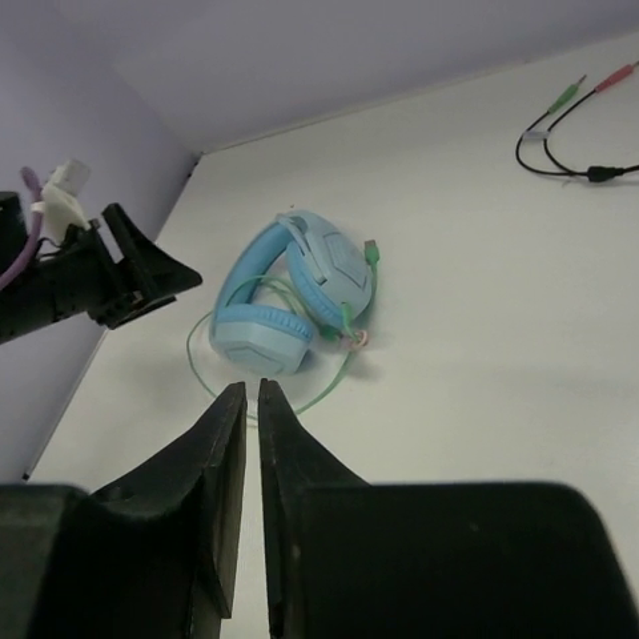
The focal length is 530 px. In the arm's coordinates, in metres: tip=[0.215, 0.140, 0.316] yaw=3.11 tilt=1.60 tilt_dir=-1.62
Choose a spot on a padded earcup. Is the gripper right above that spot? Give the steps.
Padded earcup: pixel (329, 312)
Where the gripper would land: (539, 605)
Error right in the picture ≈ -0.091 m
Error up in the picture ≈ 0.251 m
Picture right, in the arm's axes = (cos(yaw), sin(yaw)) = (cos(3.11), sin(3.11)) = (-1.000, 0.032)
Picture up, in the arm's axes = (-sin(yaw), cos(yaw)) = (-0.032, -1.000)
Move = error right × picture right + error up × picture up = -0.091 × (-1.000, 0.032) + 0.251 × (-0.032, -1.000) = (0.083, -0.254) m
New position = tip + move = (0.215, 0.140) + (0.083, -0.254) = (0.298, -0.114) m
Length of the move = √(0.083² + (-0.254)²) = 0.267 m
Lined up (within 0.02 m)? 0.267 ≥ 0.02, so no
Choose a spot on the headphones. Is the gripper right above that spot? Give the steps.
Headphones: pixel (266, 340)
Where the gripper would land: (539, 605)
Error right in the picture ≈ -0.145 m
Error up in the picture ≈ 0.227 m
Picture right, in the arm's axes = (cos(yaw), sin(yaw)) = (cos(3.11), sin(3.11)) = (-1.000, 0.032)
Picture up, in the arm's axes = (-sin(yaw), cos(yaw)) = (-0.032, -1.000)
Move = error right × picture right + error up × picture up = -0.145 × (-1.000, 0.032) + 0.227 × (-0.032, -1.000) = (0.138, -0.232) m
New position = tip + move = (0.215, 0.140) + (0.138, -0.232) = (0.353, -0.092) m
Length of the move = √(0.138² + (-0.232)²) = 0.270 m
Lined up (within 0.02 m)? 0.270 ≥ 0.02, so no
